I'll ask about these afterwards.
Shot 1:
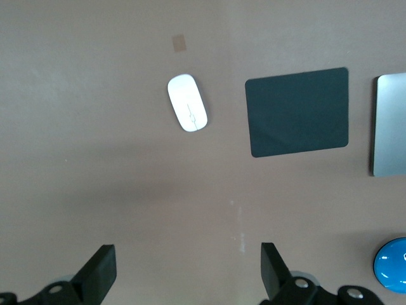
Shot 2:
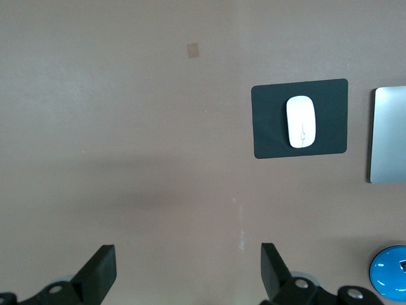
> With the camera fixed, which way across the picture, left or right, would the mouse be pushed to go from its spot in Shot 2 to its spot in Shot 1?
Left
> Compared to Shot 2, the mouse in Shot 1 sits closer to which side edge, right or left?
Left
